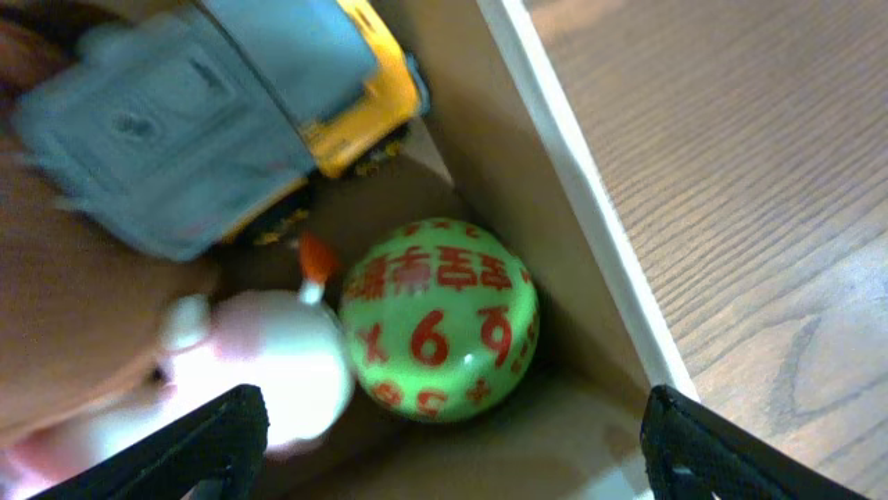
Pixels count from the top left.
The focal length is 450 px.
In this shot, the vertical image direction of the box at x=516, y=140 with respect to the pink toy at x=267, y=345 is up.
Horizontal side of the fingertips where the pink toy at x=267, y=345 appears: left
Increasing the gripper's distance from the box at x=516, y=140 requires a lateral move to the left.
